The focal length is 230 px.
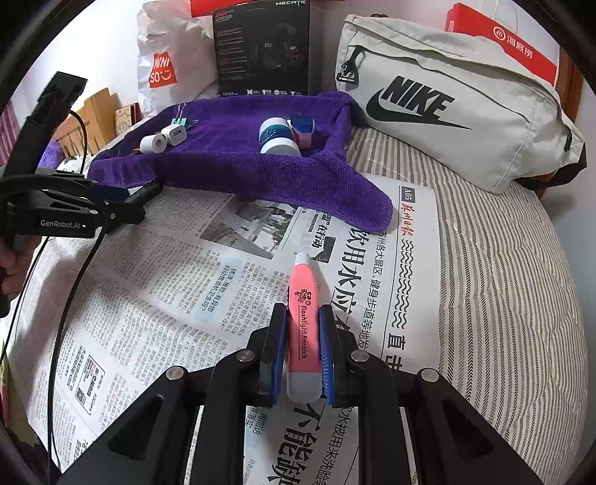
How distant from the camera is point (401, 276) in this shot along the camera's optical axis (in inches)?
5.47

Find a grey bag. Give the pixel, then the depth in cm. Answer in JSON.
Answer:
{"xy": [447, 112], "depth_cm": 19.2}

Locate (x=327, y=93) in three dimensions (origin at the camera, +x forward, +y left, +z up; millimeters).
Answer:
(287, -37, 243)

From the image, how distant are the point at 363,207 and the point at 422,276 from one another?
0.206 ft

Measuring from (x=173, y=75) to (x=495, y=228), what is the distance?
1.960ft

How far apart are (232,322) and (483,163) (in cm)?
30.5

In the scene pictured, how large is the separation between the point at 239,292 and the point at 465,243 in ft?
0.603

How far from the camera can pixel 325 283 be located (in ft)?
0.455

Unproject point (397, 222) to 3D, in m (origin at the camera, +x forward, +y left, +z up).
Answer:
(0.165, -0.073, 0.024)

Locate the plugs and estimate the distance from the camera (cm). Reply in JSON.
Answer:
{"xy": [176, 135], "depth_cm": 25.6}

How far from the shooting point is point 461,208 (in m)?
0.191

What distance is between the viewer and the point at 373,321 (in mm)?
122

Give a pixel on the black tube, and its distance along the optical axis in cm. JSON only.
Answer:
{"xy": [147, 190], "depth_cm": 18.7}

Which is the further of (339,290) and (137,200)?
(137,200)

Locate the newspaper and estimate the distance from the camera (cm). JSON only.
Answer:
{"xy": [168, 299], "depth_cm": 12.8}

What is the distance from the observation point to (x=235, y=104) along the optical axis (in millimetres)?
306

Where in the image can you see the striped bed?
(503,280)

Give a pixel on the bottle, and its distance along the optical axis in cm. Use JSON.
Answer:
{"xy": [278, 138], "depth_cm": 17.8}

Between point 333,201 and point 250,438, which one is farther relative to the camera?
point 333,201

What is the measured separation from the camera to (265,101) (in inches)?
11.70

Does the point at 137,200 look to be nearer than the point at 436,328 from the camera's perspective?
No

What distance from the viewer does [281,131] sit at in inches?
7.51

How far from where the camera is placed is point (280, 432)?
0.279 ft
